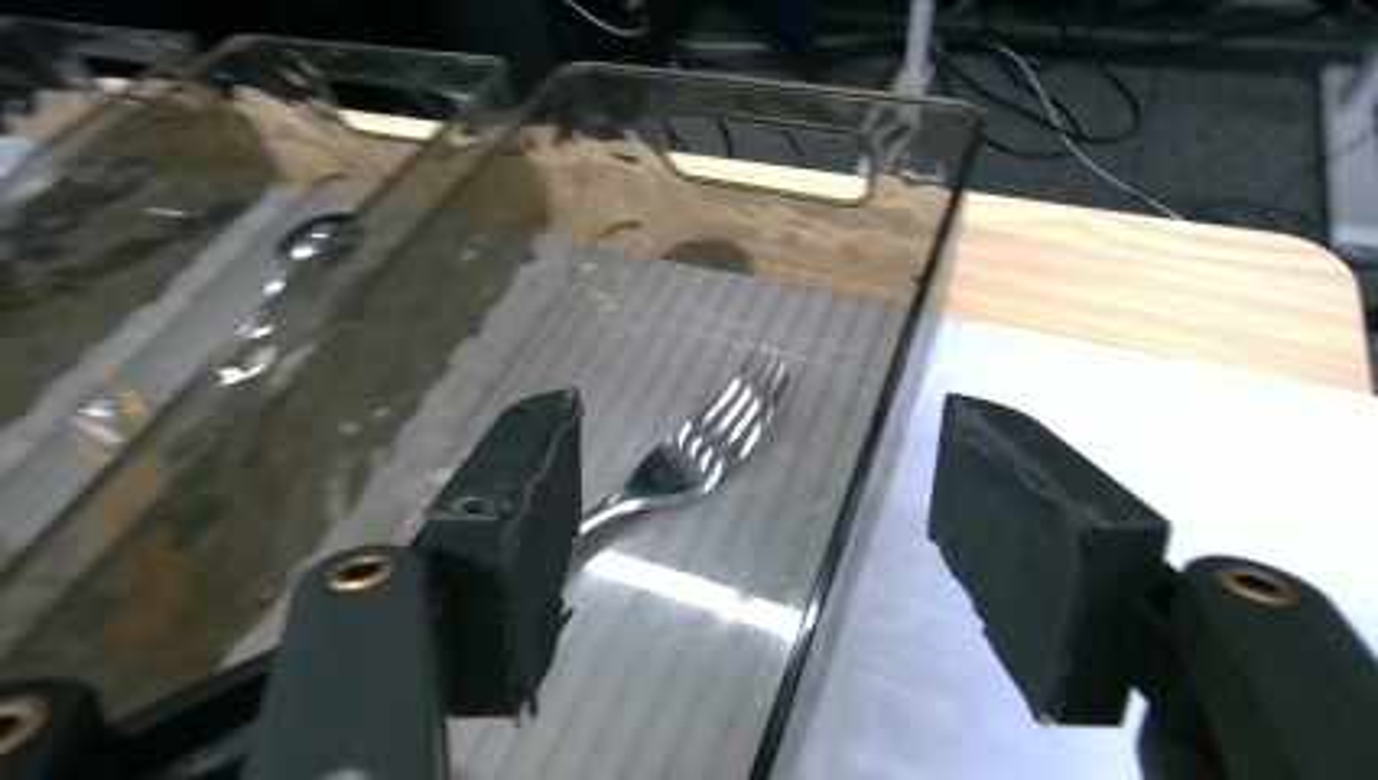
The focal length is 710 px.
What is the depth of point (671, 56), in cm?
161.1
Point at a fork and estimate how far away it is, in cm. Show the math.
Position in the image: (690, 463)
Opposite edges: (667, 438), (715, 487)
Apparent size = √((715 − 667)² + (487 − 438)²) = 69 px
Actual size ≈ 2.4 cm
Distance = focal length × actual size ÷ apparent size = 710 × 2.4 ÷ 69 = 24.7 cm
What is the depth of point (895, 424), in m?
0.183
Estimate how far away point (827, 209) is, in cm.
26.1
